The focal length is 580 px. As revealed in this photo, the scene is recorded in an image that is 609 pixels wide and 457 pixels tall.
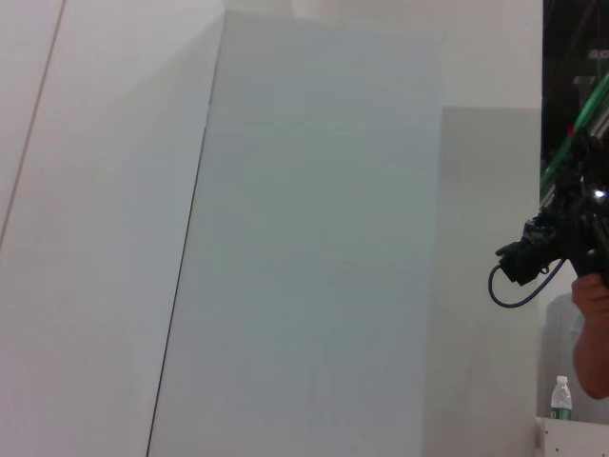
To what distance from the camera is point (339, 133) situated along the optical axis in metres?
0.952

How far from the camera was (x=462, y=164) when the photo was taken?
2.037 m

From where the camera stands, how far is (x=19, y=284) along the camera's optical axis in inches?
21.21

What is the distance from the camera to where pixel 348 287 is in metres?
0.883

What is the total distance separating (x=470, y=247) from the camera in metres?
1.958

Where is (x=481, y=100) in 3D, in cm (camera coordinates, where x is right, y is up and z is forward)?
(65.5, 47.0, 209.5)

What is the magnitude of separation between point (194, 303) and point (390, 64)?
51.3cm

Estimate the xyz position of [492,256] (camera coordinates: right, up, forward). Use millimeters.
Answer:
(648, -84, 1945)

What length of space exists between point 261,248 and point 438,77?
0.417 meters

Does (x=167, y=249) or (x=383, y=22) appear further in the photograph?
(x=383, y=22)

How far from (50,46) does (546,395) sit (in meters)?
2.236

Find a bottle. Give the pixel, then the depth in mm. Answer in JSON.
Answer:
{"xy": [562, 400], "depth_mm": 2050}

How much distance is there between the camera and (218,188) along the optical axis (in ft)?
3.042

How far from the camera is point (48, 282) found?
0.579 meters

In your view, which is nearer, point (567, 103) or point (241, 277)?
point (241, 277)

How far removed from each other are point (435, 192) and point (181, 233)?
0.404 meters

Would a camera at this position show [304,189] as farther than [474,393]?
No

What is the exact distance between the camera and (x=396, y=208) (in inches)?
36.06
